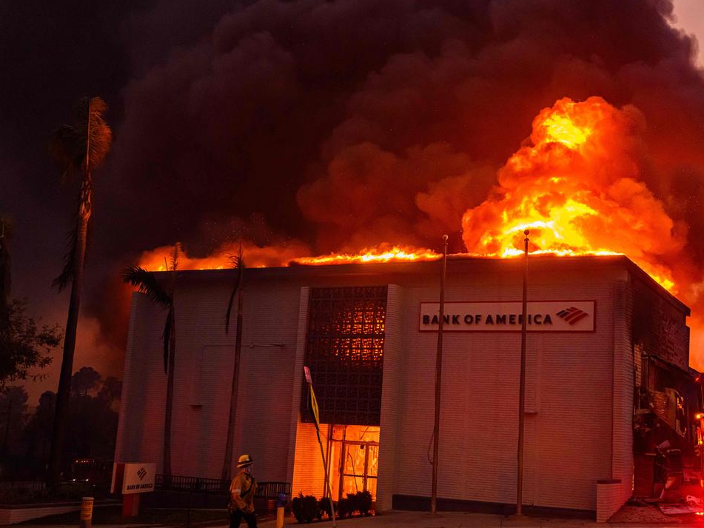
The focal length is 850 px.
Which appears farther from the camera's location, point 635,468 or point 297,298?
point 297,298

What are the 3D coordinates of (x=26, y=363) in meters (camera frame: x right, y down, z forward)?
(-11.93, 3.64, 31.43)

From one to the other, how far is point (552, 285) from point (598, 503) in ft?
24.2

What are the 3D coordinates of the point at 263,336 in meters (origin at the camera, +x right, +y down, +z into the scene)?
(-3.42, 2.80, 32.98)

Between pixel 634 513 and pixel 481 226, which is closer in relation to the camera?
pixel 634 513

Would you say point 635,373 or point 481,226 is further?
point 481,226

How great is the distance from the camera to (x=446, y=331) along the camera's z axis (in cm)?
2938

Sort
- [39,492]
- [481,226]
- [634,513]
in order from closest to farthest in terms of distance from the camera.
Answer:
1. [634,513]
2. [39,492]
3. [481,226]

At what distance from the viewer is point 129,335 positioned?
117 ft

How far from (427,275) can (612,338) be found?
675 centimetres

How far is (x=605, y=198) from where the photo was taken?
115 ft

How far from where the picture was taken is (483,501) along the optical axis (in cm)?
2749

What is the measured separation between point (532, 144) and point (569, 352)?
16.3 m

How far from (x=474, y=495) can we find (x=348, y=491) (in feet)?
18.0

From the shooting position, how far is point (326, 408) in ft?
100

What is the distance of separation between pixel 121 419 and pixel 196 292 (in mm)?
5956

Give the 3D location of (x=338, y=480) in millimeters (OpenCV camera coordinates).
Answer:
(-490, 7989, 31450)

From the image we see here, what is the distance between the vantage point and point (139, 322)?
35540mm

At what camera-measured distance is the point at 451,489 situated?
2806 cm

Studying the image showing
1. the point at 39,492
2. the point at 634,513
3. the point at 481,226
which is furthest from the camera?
the point at 481,226

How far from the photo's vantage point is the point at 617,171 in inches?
1455

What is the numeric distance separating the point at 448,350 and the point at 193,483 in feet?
36.2

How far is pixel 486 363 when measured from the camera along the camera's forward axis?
28.5 metres
